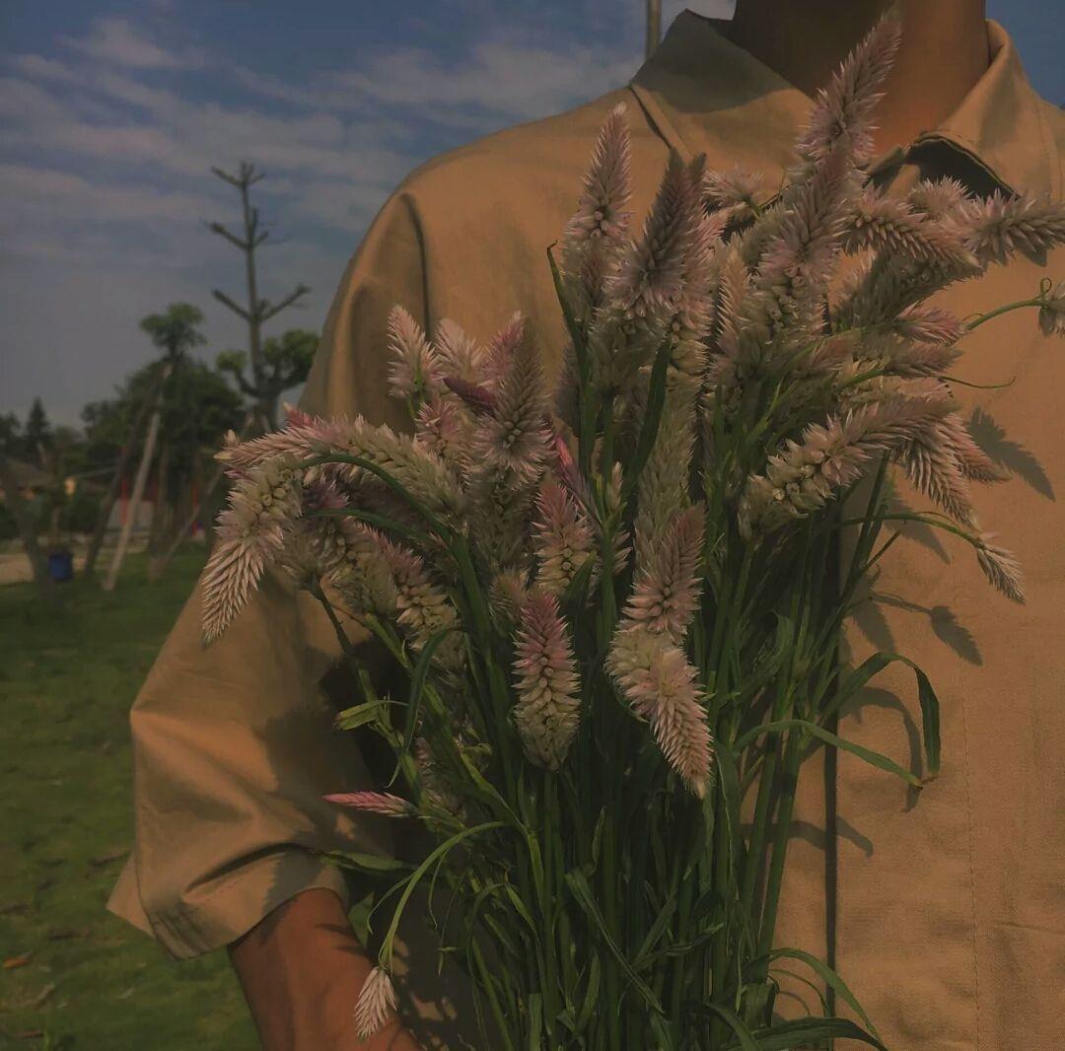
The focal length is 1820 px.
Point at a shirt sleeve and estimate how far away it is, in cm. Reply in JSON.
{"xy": [263, 687], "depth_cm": 86.0}
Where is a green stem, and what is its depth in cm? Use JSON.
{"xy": [780, 848], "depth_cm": 73.7}
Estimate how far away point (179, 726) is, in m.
0.86
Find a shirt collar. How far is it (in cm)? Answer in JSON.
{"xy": [776, 109], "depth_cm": 88.5}
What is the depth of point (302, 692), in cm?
85.1
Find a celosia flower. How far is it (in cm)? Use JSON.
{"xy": [598, 218], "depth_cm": 64.8}
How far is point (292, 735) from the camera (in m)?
0.85
